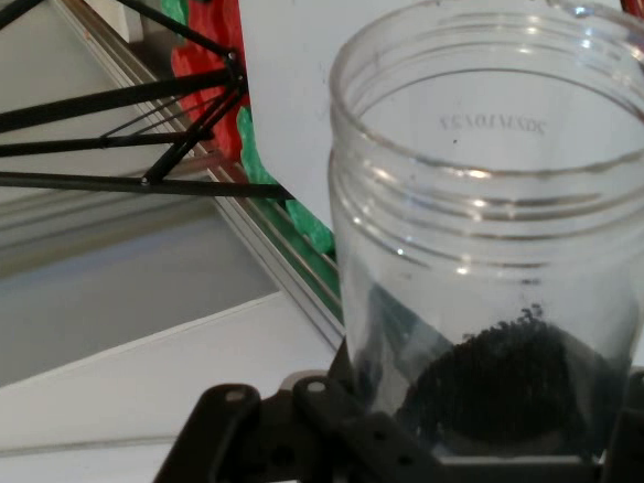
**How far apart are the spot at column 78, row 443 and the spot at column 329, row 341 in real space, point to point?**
27.1 cm

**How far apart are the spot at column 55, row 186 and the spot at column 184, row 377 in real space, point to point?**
24.4 cm

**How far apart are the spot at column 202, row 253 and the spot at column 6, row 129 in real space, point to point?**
30.6 cm

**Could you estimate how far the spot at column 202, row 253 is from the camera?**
94.2 cm

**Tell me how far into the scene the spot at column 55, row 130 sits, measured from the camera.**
126.4 cm

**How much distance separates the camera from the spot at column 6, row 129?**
72.8 cm

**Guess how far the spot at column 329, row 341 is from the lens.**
73.3 cm

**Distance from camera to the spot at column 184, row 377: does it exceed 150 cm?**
no

